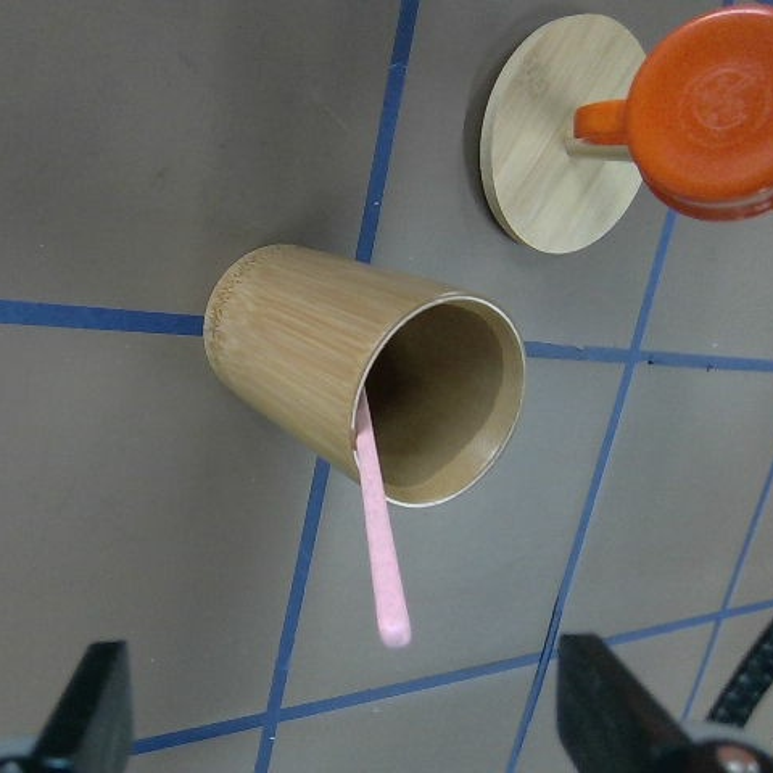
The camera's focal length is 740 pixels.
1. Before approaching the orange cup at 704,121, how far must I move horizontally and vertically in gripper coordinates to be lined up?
138 millimeters to the right, then 143 millimeters up
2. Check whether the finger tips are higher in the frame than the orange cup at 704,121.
no
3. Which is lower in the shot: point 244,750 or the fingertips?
point 244,750
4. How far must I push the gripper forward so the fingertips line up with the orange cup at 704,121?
approx. 118 millimeters
